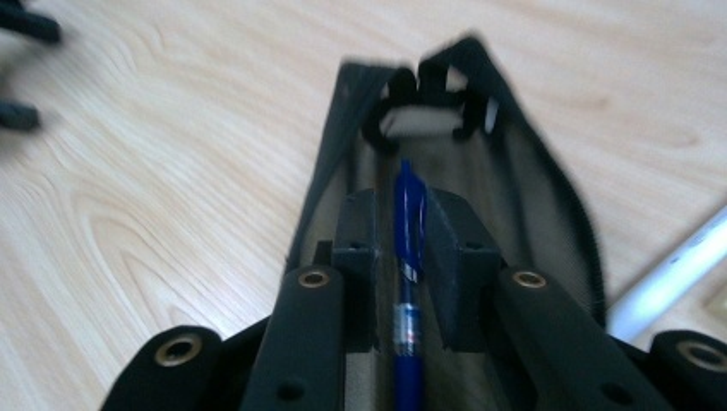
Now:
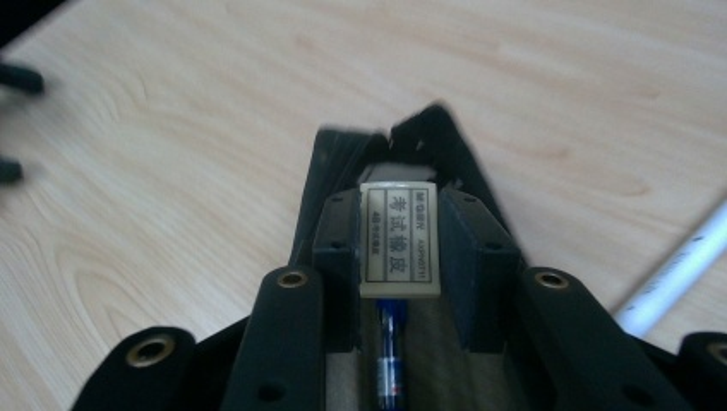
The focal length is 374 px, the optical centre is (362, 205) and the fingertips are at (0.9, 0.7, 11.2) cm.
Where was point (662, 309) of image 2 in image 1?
[708, 263]
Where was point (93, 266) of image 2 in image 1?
[108, 211]
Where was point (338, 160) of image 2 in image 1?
[360, 94]
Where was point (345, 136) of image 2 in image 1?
[369, 69]
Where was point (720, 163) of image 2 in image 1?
out of view
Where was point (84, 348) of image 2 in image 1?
[100, 290]
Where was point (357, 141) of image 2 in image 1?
[381, 74]
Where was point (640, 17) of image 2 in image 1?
out of view
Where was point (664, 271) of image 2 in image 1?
[714, 224]
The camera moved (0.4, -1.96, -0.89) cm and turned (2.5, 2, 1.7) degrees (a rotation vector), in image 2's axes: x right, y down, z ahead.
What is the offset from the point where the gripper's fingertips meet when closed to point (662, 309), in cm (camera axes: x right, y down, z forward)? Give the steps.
Match in image 1: (708, 263)
Lens distortion: small
Without the rotation = (708, 263) rotated by (-2.5, -2, -1.7) degrees = (689, 268)
Disparity in y = 268 - 309 = -41 px
Pixels from centre = 268 - 205 = 63 px
Depth = (focal length * move down - pixels from centre * move ahead) / disparity = (374 * (-1.96) - 63 * (-0.89)) / (-41) = (-733.04 - (-56.07)) / (-41) = -676.97 / (-41) = 16.5 cm
Right of the camera: about 13.4 cm
Down from the camera: about 4.7 cm
From the fingertips = (right, down, depth) - fingertips = (13.4, 4.7, 16.5) - (0.9, 0.7, 11.2) = (12.5, 4.0, 5.3) cm
Would the fingertips close on that exact spot? no
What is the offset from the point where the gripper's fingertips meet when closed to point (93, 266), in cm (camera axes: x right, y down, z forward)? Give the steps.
Match in image 1: (108, 211)
Lens distortion: small
Without the rotation = (108, 211) rotated by (-2.5, -2, -1.7) degrees = (88, 236)
Disparity in y = 236 - 266 = -30 px
Pixels from centre = 236 - 205 = 31 px
Depth = (focal length * move down - pixels from centre * move ahead) / disparity = (374 * (-1.96) - 31 * (-0.89)) / (-30) = (-733.04 - (-27.59)) / (-30) = -705.45 / (-30) = 23.5 cm
Right of the camera: about -17.1 cm
Down from the camera: about 3.9 cm
From the fingertips = (right, down, depth) - fingertips = (-17.1, 3.9, 23.5) - (0.9, 0.7, 11.2) = (-18.0, 3.2, 12.3) cm
Would the fingertips close on that exact spot? no
